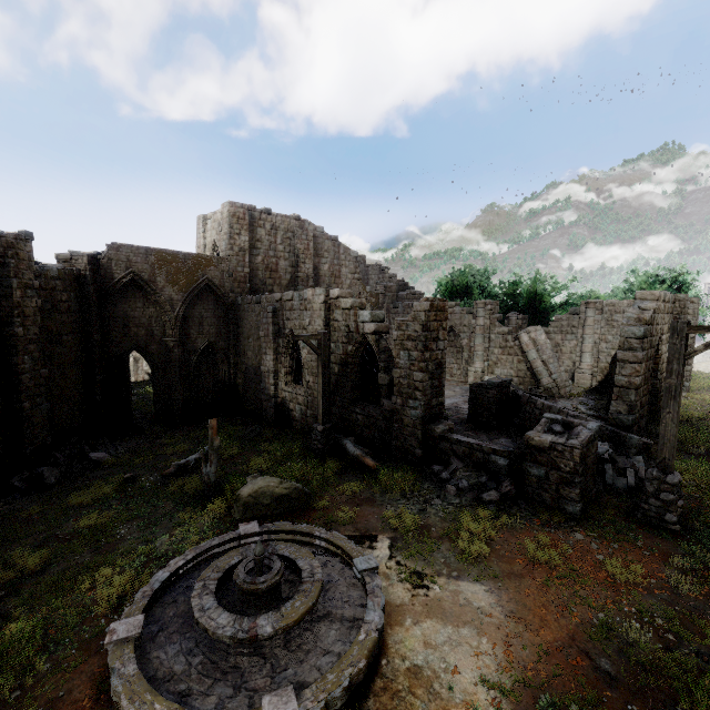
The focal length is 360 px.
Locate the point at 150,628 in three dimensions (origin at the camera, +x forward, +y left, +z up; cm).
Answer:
(543, 313, -418)

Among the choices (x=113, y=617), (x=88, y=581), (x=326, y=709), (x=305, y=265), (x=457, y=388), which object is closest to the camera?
(x=326, y=709)

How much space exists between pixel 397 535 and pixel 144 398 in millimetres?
26826

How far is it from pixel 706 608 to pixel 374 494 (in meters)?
6.88

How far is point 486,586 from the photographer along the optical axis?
6566mm

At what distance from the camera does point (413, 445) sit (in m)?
12.3

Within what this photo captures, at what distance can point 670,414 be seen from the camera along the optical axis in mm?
8219

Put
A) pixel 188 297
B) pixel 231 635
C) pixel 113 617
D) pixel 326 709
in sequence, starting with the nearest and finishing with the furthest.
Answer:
pixel 326 709 < pixel 231 635 < pixel 113 617 < pixel 188 297

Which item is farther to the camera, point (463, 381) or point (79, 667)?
point (463, 381)

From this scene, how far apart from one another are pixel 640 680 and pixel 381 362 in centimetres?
1013

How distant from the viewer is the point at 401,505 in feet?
31.1

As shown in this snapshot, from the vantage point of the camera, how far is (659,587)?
6.52 meters

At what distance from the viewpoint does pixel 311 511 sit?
9469mm

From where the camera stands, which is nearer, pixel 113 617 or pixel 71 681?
pixel 71 681

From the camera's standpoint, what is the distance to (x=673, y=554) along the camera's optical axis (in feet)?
24.3

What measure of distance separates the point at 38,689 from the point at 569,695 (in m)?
7.31

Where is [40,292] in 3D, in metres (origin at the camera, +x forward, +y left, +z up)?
(14.05, 12.44, 2.48)

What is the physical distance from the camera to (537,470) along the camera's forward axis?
9203 millimetres

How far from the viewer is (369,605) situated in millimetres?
5711

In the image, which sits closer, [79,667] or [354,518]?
[79,667]

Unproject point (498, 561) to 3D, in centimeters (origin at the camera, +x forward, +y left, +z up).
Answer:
(720, -292, -420)

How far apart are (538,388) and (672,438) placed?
43.8 feet

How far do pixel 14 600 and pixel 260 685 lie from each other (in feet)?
18.3
